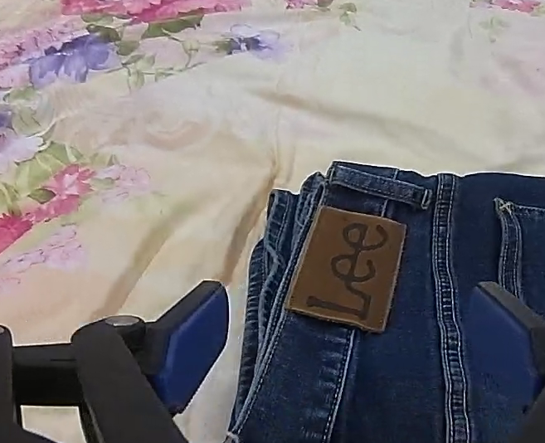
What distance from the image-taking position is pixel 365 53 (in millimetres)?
607

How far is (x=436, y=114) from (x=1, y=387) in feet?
1.596

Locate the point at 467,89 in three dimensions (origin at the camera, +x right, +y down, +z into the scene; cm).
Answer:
(18.5, -12.5, 55.4)

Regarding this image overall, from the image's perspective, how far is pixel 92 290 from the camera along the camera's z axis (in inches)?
13.78

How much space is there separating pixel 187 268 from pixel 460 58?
395 millimetres

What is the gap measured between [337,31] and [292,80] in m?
0.131

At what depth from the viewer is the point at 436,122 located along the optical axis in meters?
0.508

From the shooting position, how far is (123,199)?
0.415 metres

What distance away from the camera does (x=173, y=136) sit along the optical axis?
47.5cm

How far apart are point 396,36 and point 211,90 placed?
23.9 centimetres

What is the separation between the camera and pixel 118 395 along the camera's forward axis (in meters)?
0.082

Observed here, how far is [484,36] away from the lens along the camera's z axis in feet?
2.130

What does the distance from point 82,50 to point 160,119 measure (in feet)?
0.550

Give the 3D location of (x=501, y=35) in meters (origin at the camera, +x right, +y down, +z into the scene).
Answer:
(0.266, -0.215, 0.657)

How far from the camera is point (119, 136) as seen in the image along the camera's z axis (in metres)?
0.478

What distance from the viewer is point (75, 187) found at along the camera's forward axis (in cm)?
42.6

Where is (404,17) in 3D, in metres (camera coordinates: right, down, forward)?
(0.155, -0.242, 0.688)
